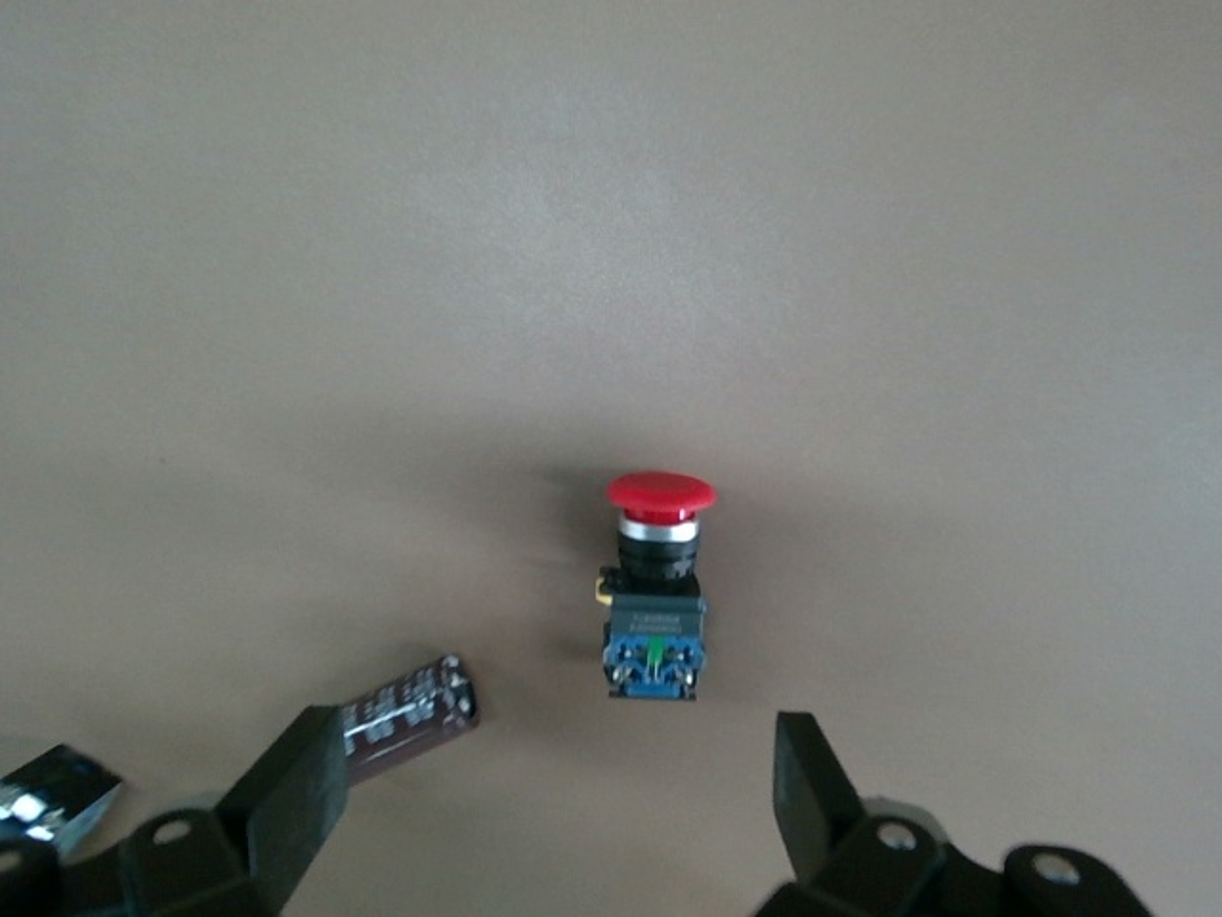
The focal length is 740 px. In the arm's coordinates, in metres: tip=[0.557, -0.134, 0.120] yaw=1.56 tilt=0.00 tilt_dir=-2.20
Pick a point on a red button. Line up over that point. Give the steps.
Red button: pixel (661, 574)
Spot straight below the gripper: (585, 577)
Error right in the image ≈ 0.028 m
Error up in the image ≈ 0.008 m
Image right, in the arm's axes = (cos(yaw), sin(yaw)) = (cos(1.56), sin(1.56)) = (0.011, 1.000)
Image up, in the arm's axes = (-sin(yaw), cos(yaw)) = (-1.000, 0.011)
Move = error right × image right + error up × image up = 0.028 × (0.011, 1.000) + 0.008 × (-1.000, 0.011) = (-0.008, 0.028) m
Target = tip + move = (0.557, -0.134) + (-0.008, 0.028) = (0.549, -0.106) m
Length of the move = √((-0.008)² + 0.028²) = 0.029 m
Already lined up (within 0.02 m)? 0.029 ≥ 0.02, so no
